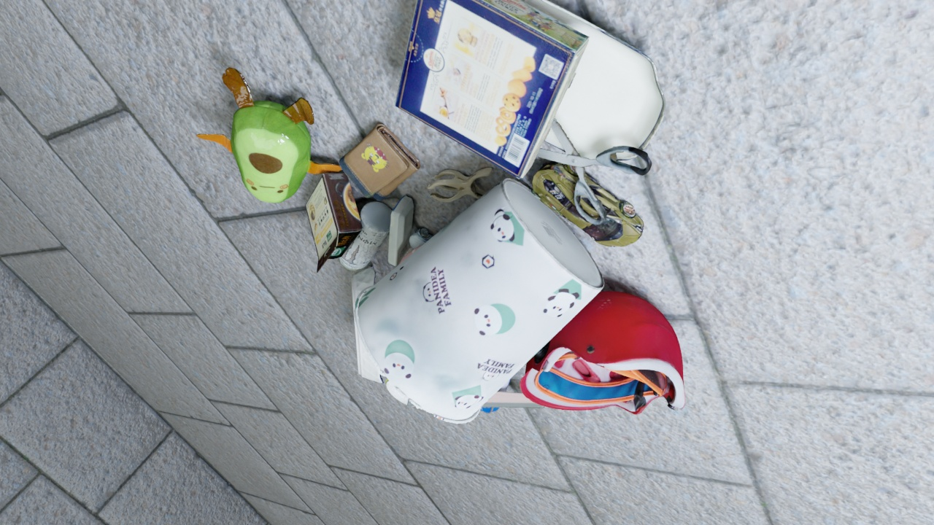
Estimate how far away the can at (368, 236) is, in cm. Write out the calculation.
Edges: (382, 202), (352, 271)
Physical size ≈ 12.5 cm
Apparent size = √((382 − 352)² + (271 − 202)²) = 75 px
Focal length ≈ 670 px
Distance = focal length × physical size ÷ apparent size = 670 × 12.5 ÷ 75 = 111.7 cm
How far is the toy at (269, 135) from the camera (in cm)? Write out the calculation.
Edges: (228, 67), (326, 172)
Physical size ≈ 22.4 cm
Apparent size = √((326 − 228)² + (172 − 67)²) = 144 px
Distance = focal length × physical size ÷ apparent size = 670 × 22.4 ÷ 144 = 104.2 cm
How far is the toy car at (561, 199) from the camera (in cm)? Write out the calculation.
Edges: (540, 168), (637, 240)
Physical size ≈ 15.4 cm
Apparent size = √((637 − 540)² + (240 − 168)²) = 121 px
Distance = focal length × physical size ÷ apparent size = 670 × 15.4 ÷ 121 = 85.3 cm
